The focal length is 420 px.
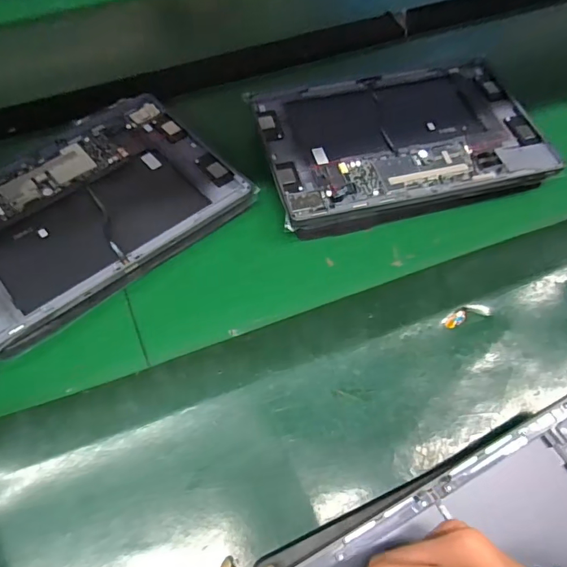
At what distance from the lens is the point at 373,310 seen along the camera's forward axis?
0.345 metres

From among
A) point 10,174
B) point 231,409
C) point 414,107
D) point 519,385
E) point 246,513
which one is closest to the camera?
point 246,513

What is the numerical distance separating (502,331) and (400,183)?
0.504ft

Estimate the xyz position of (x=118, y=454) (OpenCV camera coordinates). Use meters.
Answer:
(-0.112, 0.117, 0.268)

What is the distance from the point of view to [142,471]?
264 millimetres

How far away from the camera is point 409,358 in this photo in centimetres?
32.6

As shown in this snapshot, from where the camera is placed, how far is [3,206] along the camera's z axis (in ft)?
1.168

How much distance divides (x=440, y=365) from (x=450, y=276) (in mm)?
84

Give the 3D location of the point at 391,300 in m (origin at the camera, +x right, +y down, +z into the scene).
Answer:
(0.087, 0.017, 0.353)

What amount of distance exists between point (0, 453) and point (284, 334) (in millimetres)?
215

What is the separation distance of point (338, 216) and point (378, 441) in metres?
0.190

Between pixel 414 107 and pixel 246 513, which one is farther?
pixel 414 107

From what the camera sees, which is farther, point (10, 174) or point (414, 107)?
point (414, 107)

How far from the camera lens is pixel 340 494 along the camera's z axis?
0.876ft

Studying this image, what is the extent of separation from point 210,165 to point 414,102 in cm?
21.8

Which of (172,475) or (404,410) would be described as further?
(404,410)

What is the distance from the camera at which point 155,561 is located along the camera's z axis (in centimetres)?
23.8

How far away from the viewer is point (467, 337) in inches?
13.39

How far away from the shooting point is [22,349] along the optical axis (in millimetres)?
295

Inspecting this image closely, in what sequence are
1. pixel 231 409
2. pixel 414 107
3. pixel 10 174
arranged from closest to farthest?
pixel 231 409, pixel 10 174, pixel 414 107

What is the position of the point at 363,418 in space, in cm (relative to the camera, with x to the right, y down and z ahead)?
(5.8, 10.0, 30.2)

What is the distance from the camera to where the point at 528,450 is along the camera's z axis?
0.275 m

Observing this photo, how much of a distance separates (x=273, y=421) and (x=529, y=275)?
0.250m
